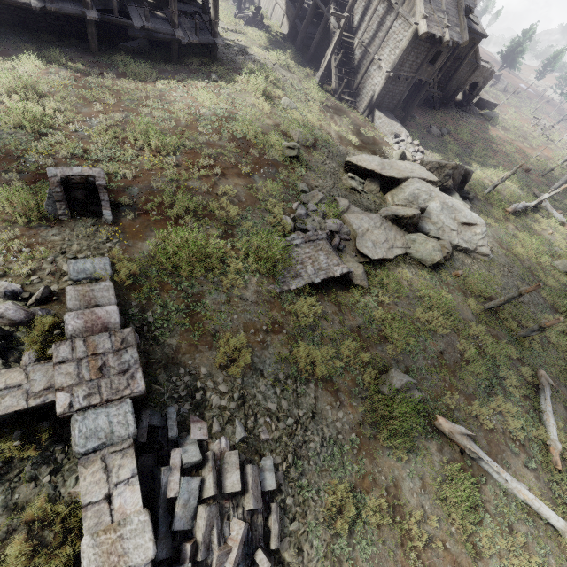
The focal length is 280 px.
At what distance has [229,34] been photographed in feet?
76.1

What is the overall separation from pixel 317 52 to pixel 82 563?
118 feet

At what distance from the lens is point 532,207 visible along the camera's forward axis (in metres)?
24.1

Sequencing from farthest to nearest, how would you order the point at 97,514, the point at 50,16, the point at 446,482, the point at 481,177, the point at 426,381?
the point at 481,177
the point at 50,16
the point at 426,381
the point at 446,482
the point at 97,514

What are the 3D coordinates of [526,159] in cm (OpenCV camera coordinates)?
(2914, -1481, 3397)

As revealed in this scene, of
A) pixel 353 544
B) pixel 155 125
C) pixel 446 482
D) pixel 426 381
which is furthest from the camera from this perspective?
pixel 155 125

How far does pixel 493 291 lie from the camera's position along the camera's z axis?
13477mm

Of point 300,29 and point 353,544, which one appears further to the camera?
point 300,29

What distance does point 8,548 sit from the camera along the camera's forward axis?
3.90 metres

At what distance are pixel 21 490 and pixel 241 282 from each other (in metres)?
5.98

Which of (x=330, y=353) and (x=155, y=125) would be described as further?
(x=155, y=125)

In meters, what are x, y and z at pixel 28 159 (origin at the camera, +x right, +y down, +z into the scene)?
(-8.49, -4.12, 9.45)

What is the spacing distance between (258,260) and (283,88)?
16.0 metres

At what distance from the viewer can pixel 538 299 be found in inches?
630

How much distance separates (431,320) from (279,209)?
7.41 m

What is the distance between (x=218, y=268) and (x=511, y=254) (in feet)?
64.9

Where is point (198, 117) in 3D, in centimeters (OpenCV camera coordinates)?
(-408, -793, 1354)

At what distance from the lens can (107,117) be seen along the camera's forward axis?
40.0ft

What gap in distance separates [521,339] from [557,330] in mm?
4202

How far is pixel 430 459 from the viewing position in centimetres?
792

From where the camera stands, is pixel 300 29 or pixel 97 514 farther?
pixel 300 29

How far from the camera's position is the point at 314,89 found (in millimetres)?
22078

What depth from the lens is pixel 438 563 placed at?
646 cm
